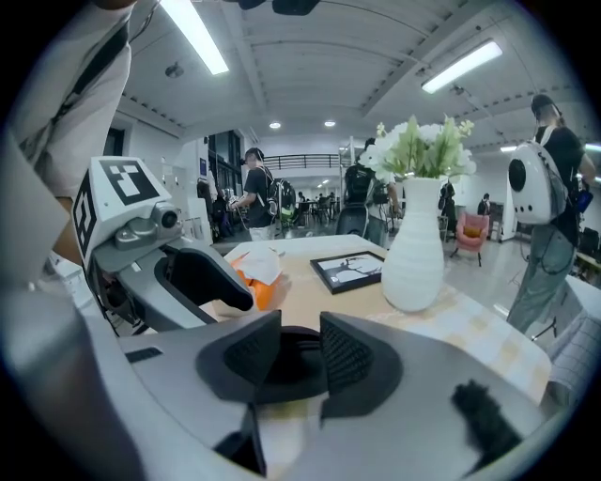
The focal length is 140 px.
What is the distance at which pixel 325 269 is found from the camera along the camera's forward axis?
1.141ft

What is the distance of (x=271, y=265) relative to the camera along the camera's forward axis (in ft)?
0.91

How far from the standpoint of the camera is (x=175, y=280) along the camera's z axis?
11.7 cm

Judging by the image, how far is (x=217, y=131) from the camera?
7.368ft

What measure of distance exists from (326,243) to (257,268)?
390 millimetres

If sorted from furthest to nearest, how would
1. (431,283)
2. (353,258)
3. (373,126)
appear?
(373,126) → (353,258) → (431,283)

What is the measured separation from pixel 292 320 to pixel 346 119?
11.426ft

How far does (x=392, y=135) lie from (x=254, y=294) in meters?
0.32

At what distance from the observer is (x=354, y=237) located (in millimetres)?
664

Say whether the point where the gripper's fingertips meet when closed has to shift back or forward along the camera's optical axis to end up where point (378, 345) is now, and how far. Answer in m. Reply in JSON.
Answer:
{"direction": "back", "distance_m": 0.052}

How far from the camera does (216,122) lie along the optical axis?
6.686 ft

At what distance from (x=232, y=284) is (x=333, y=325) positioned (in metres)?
0.12

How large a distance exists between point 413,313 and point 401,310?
0.83 inches

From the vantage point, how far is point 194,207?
2.34 metres

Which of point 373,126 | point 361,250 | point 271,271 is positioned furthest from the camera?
point 373,126

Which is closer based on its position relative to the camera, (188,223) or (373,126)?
(188,223)

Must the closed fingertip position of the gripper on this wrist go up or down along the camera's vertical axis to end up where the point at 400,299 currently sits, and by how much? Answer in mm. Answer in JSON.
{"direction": "down", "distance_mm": 38}

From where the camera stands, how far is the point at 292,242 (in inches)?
25.22

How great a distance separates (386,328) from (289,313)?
179mm

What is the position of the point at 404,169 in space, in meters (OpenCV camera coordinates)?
(0.155, -0.111, 0.176)

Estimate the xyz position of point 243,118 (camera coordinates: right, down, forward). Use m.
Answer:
(-1.147, -2.388, 2.114)

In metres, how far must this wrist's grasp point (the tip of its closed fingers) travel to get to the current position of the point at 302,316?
0.12

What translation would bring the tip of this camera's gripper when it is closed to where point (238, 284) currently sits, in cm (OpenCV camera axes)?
(-6.6, -0.5, 4.1)

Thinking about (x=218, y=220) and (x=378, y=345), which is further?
(x=218, y=220)

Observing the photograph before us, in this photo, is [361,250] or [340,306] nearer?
[340,306]

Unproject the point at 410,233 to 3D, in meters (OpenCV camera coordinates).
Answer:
(0.158, -0.012, 0.178)

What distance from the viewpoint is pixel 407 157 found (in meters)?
0.16
